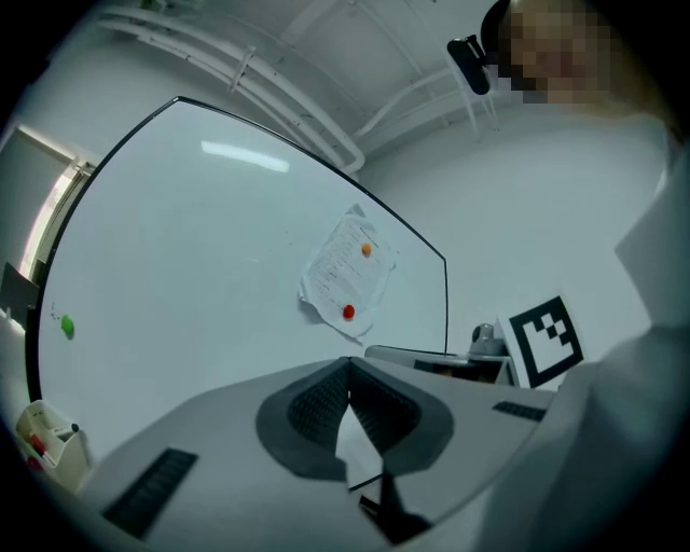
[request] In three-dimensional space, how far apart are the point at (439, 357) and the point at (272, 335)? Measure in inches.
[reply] 9.8 inches
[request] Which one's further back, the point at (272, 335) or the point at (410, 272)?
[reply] the point at (410, 272)
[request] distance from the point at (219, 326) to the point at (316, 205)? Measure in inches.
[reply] 12.3 inches
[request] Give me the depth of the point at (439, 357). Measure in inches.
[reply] 4.4 inches
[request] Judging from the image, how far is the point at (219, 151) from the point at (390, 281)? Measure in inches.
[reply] 20.9 inches
